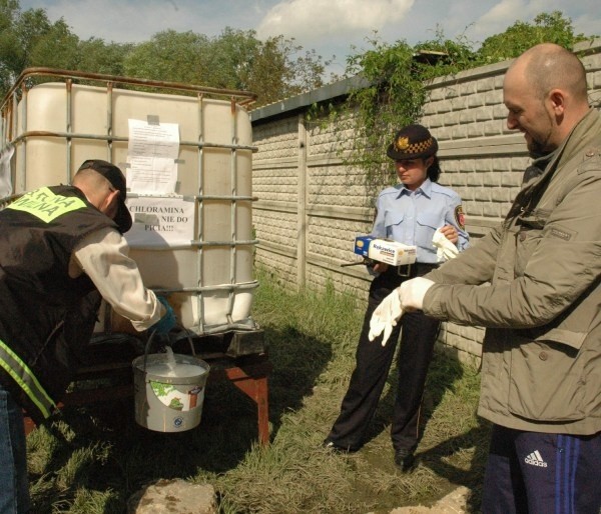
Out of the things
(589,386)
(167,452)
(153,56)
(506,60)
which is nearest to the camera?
(589,386)

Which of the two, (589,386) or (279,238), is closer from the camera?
(589,386)

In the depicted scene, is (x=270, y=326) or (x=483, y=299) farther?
(x=270, y=326)

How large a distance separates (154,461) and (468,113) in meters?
3.57

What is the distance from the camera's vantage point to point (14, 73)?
33312mm

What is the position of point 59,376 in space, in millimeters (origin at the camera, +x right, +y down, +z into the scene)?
(-910, 452, 2232)

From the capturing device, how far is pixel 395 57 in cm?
533

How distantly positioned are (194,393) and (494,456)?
4.52 feet

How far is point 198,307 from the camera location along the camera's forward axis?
3184mm

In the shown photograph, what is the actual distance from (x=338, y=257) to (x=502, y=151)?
285 centimetres

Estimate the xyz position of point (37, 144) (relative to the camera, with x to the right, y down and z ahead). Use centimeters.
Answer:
(-122, -52, 274)

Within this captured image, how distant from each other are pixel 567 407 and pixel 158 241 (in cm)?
203

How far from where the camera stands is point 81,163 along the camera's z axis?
2836mm

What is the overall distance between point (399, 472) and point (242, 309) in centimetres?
133

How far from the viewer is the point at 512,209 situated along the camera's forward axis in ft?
6.48

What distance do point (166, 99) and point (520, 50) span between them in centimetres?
325

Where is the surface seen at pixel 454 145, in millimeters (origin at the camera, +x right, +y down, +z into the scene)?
(1305, -948, 5016)

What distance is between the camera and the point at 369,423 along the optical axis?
3693mm

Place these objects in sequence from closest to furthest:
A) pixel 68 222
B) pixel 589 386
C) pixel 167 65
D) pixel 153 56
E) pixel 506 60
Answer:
pixel 589 386
pixel 68 222
pixel 506 60
pixel 167 65
pixel 153 56

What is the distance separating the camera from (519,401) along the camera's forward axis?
1.82 metres

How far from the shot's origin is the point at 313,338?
5801mm

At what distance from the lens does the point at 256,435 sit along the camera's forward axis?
12.5 feet
